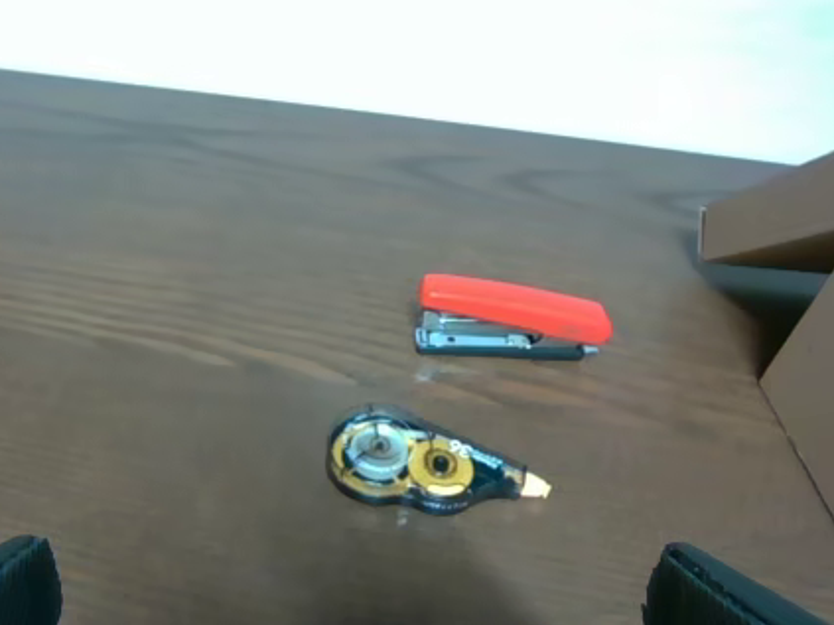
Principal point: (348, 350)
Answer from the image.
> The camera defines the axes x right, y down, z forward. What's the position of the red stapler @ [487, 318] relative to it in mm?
[72, -17, 334]
